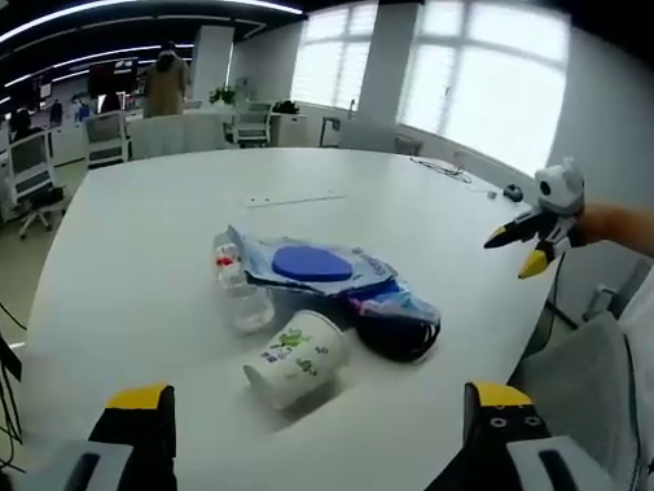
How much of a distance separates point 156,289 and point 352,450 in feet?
1.029

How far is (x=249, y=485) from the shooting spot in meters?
0.148

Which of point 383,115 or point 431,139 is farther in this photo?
point 383,115

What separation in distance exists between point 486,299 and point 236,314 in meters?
0.429

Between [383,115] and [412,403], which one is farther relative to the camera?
[383,115]

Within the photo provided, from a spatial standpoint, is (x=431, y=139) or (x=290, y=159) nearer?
(x=290, y=159)

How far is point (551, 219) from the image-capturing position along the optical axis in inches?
12.64

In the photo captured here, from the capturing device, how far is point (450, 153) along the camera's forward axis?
2.428 m

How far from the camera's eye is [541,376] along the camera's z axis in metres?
0.268

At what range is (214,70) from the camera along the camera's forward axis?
14.932ft

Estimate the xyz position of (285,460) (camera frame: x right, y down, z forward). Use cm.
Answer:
(-3.4, 17.9, 17.5)

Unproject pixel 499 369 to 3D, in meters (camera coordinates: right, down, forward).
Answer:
(0.243, 0.167, 0.296)

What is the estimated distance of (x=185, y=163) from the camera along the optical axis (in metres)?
0.829

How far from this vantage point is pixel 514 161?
1946 mm

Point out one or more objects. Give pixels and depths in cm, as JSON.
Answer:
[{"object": "large white meeting table", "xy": [157, 232], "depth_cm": 43.9}]

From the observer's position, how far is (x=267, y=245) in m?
0.354

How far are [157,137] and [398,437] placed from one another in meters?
1.257

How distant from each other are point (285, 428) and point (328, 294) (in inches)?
5.85
